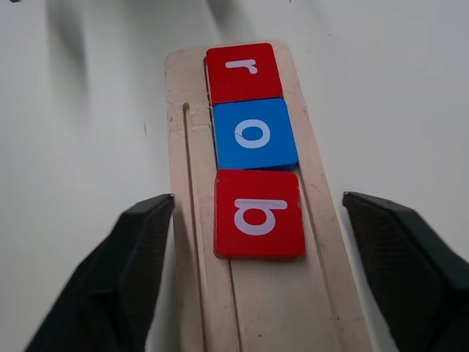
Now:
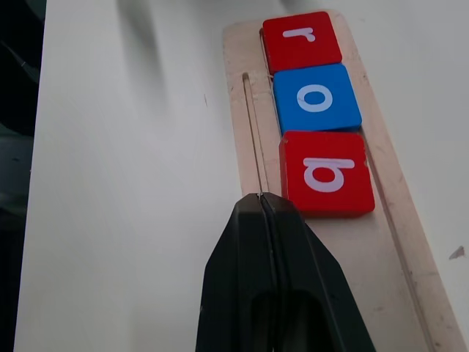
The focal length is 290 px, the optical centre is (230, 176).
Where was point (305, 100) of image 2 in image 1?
[242, 135]
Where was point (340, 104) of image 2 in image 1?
[277, 141]
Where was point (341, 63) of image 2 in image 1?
[282, 98]
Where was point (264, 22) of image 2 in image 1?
[208, 51]
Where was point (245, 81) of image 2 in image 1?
[185, 111]
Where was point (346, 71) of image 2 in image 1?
[285, 106]
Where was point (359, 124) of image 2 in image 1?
[295, 162]
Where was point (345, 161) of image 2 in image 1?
[278, 202]
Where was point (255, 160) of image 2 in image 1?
[189, 197]
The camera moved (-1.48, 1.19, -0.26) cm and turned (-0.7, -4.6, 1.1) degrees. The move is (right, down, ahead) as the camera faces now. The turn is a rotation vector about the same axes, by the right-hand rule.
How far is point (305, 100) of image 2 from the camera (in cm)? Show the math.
Same point in image 1: (242, 135)
Lens distortion: small
With the camera's turn undone = (242, 135) rotated by (0.7, 4.6, -1.1) degrees = (265, 131)
Disparity in x = 265 - 305 = -40 px
Pixels from centre = 265 - 230 = 35 px
Depth = (focal length * move right - pixels from centre * move ahead) / disparity = (290 * (-1.48) - 35 * (-0.26)) / (-40) = (-429.2 - (-9.1)) / (-40) = -420.1 / (-40) = 10.5 cm
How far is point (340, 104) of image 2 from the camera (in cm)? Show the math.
Same point in image 1: (277, 141)
Lens distortion: small
With the camera's turn undone = (277, 141) rotated by (0.7, 4.6, -1.1) degrees = (301, 136)
Disparity in x = 301 - 340 = -39 px
Pixels from centre = 301 - 230 = 71 px
Depth = (focal length * move right - pixels from centre * move ahead) / disparity = (290 * (-1.48) - 71 * (-0.26)) / (-39) = (-429.2 - (-18.46)) / (-39) = -410.74 / (-39) = 10.5 cm
